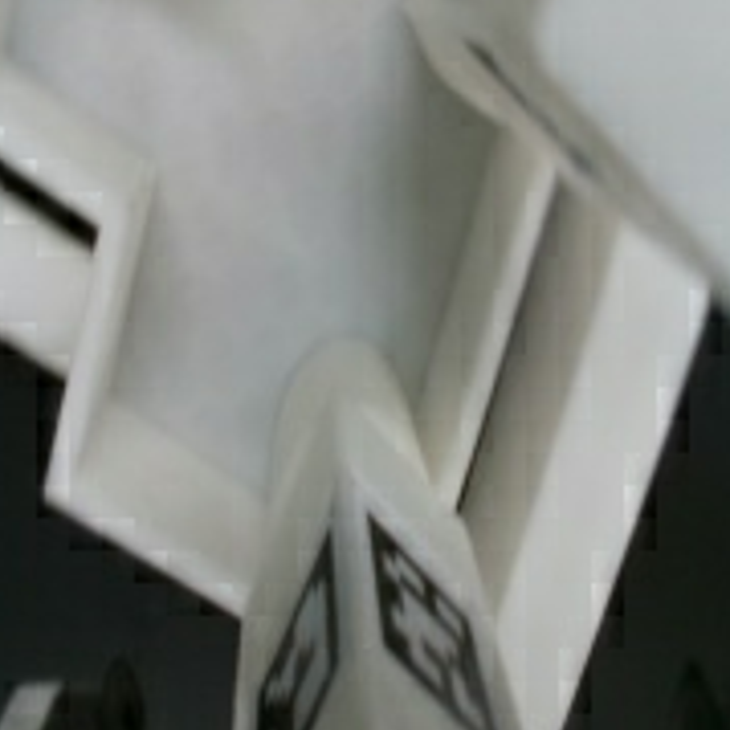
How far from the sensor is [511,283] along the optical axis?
0.123 m

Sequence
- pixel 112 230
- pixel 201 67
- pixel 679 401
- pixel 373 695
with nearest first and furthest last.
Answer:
pixel 373 695 < pixel 112 230 < pixel 201 67 < pixel 679 401

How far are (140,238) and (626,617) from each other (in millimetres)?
132

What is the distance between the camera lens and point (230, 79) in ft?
0.444

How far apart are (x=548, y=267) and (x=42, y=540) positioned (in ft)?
0.390

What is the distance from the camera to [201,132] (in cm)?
13.7

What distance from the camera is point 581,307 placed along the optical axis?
0.126 meters

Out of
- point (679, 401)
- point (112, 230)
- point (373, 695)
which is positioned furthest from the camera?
point (679, 401)

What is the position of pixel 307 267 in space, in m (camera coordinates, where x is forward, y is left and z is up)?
(0.144, 0.013, 0.012)

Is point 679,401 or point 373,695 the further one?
point 679,401

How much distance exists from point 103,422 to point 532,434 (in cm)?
9.0

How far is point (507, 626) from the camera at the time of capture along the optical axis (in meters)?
0.133

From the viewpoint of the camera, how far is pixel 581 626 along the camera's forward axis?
13.4 centimetres

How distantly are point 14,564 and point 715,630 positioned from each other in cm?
17.8

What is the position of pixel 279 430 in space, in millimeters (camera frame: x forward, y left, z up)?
(144, 19, -8)

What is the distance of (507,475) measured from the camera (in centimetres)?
13.6

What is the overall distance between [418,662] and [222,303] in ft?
0.260

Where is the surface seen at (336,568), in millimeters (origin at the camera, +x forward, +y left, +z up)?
(89, 4, -16)

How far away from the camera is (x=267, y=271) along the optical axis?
0.143 metres

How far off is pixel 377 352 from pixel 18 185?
0.077 meters

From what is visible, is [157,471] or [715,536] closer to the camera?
[157,471]

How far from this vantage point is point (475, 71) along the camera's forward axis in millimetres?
106
